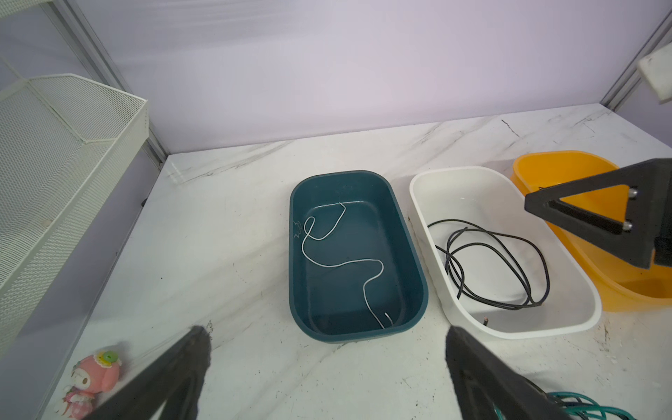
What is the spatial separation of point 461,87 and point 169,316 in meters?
0.731

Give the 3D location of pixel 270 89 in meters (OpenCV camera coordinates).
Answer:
(-0.135, -0.247, 0.530)

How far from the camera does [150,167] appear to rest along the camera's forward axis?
55.8 centimetres

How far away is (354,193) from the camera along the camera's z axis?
1.408 feet

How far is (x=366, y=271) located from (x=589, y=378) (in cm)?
27.0

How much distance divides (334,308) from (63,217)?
0.993 ft

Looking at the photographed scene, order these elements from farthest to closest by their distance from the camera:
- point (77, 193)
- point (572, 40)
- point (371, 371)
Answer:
point (572, 40)
point (371, 371)
point (77, 193)

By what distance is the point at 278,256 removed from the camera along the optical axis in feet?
1.273

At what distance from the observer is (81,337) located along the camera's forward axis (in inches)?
12.89

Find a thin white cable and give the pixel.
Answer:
[345, 263]

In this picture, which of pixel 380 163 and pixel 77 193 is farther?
pixel 380 163

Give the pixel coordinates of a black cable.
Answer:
[454, 268]

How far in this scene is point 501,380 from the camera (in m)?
0.069

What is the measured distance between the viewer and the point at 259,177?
507mm

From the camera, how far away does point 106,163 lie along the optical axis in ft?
0.899

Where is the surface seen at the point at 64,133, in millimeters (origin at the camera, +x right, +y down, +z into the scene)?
(-395, -103, 351)

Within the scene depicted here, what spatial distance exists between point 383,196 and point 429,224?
9.2 centimetres

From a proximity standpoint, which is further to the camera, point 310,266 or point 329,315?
point 310,266

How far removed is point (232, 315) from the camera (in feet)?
1.092
